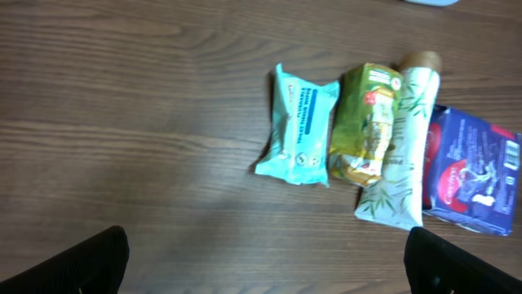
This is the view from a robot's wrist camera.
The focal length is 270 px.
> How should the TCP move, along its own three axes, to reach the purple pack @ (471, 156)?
Right 23.7 centimeters, down 6.6 centimeters, forward 19.1 centimeters
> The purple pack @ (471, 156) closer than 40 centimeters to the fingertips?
Yes
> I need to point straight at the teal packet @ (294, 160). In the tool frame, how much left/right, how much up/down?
Right 3.5 centimeters, down 6.3 centimeters
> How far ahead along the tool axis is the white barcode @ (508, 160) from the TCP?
20.0 centimeters
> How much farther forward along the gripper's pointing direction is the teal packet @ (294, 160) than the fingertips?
17.5 centimeters
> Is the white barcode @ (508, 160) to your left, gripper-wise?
No
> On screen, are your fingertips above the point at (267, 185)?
No
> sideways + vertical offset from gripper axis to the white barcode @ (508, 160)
Right 29.0 centimeters, down 7.6 centimeters
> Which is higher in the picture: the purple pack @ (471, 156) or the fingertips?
The purple pack @ (471, 156)
